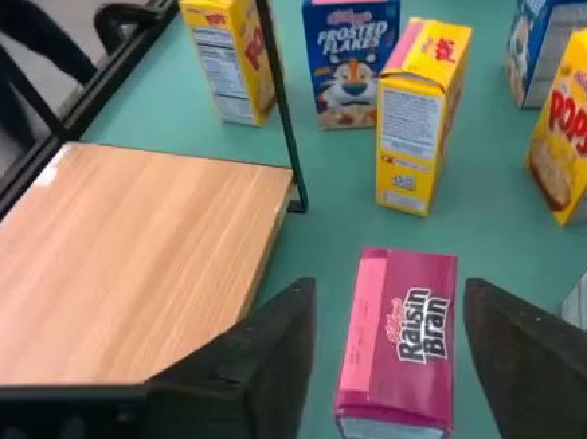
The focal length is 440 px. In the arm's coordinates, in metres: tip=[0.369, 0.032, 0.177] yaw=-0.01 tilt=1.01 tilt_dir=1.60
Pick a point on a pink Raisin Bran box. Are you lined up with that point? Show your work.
Pink Raisin Bran box: pixel (399, 330)
Going straight down, the gripper lands at: (390, 373)
Offset right in the image ≈ 0.004 m
Offset up in the image ≈ 0.016 m
Image right, in the arm's axes = (cos(yaw), sin(yaw)) = (cos(-0.01), sin(-0.01)) = (1.000, -0.010)
Image up, in the arm's axes = (-sin(yaw), cos(yaw)) = (0.010, 1.000)
Move = offset right × image right + offset up × image up = 0.004 × (1.000, -0.010) + 0.016 × (0.010, 1.000) = (0.004, 0.016) m
Target = tip + move = (0.369, 0.032) + (0.004, 0.016) = (0.373, 0.048) m
Distance to move = √(0.004² + 0.016²) = 0.016 m
Lined up (within 0.02 m)? 0.016 < 0.02, so yes
